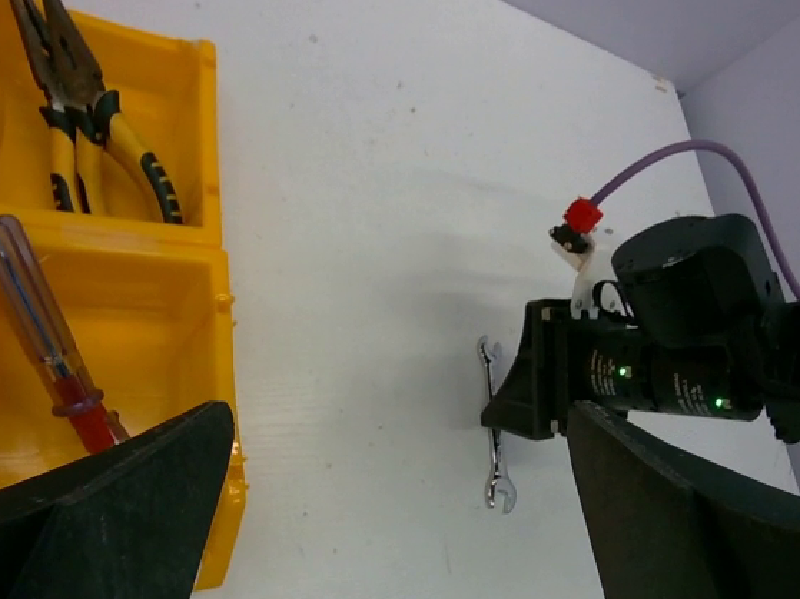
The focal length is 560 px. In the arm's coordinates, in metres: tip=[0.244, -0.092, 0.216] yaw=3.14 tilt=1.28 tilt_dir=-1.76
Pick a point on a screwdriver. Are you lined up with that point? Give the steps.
Screwdriver: at (36, 329)
Where the gripper would land if lowered straight down: (202, 488)
Gap right in the image ≈ -0.095 m
Gap up in the image ≈ 0.059 m
Image right, in the arm's axes = (cos(yaw), sin(yaw)) = (cos(3.14), sin(3.14)) = (-1.000, 0.002)
Image up, in the arm's axes = (-sin(yaw), cos(yaw)) = (-0.002, -1.000)
Move = gap right × image right + gap up × image up = -0.095 × (-1.000, 0.002) + 0.059 × (-0.002, -1.000) = (0.095, -0.059) m
Goal = tip + move = (0.244, -0.092) + (0.095, -0.059) = (0.339, -0.151) m
Distance to move = √(0.095² + (-0.059)²) = 0.112 m
Lined up (within 0.02 m)? 0.112 ≥ 0.02, so no
